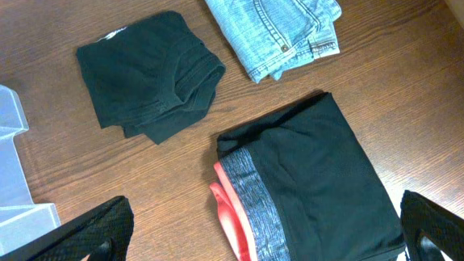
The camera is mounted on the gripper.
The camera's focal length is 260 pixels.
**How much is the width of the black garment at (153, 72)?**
Roughly 16.5 cm.

